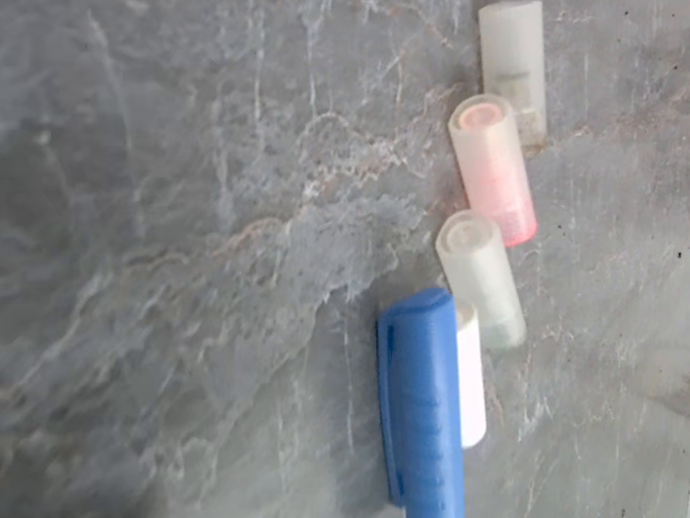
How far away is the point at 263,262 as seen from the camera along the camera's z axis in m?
0.112

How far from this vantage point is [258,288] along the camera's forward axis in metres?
0.111

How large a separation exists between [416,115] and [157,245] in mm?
76

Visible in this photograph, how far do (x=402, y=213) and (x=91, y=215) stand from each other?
0.263ft

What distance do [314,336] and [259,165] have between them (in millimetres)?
34

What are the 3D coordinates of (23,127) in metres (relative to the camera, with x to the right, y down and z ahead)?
(-0.037, -0.014, 0.073)

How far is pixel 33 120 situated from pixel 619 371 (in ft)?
1.066

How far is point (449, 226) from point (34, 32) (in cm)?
11.1

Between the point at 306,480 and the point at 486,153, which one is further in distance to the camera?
the point at 486,153

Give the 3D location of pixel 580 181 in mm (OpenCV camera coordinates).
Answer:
(88, -28, 258)

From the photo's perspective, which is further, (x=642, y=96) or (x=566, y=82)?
(x=642, y=96)

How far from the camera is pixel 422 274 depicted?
16.0cm

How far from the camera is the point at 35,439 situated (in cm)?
8.0

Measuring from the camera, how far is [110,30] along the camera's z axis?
0.081 m

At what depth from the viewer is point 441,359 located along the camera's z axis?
0.136 meters

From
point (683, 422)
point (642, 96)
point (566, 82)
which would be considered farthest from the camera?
point (683, 422)

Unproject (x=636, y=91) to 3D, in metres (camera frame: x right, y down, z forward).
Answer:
(0.132, -0.073, 0.311)

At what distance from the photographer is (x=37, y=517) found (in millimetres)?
82

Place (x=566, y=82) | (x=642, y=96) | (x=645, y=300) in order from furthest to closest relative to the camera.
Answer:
(x=645, y=300) > (x=642, y=96) > (x=566, y=82)

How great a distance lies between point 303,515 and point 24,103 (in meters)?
0.090

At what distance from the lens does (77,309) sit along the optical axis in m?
0.083

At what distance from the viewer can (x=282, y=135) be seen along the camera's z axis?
112mm

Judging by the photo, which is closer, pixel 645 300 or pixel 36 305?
pixel 36 305
